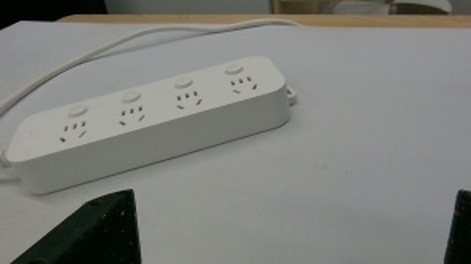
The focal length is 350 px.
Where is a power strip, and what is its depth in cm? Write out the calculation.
Pixel: (109, 133)
Endpoints: (8, 162), (286, 85)
Apparent size = √((286 - 8)² + (162 - 85)²) = 288 px
Physical size ≈ 19.4 cm
Depth = focal length · physical size / apparent size = 350 · 19.4 / 288 = 23.6 cm
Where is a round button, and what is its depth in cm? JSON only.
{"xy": [132, 95], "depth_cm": 26.8}
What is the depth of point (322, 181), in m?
0.217
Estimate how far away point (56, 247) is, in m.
0.068
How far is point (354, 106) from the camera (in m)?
0.274
